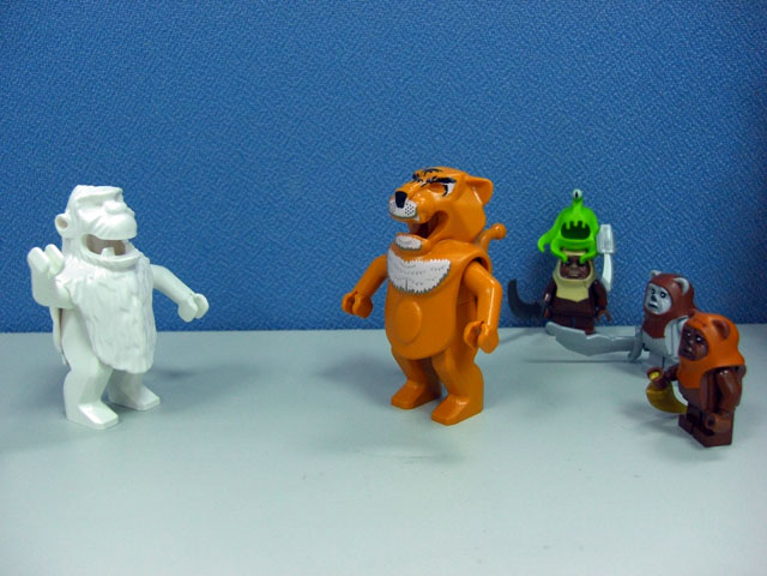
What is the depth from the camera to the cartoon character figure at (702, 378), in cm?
23.7
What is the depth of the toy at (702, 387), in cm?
23.7
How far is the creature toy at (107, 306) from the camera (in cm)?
25.1
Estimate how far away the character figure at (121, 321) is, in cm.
25.1
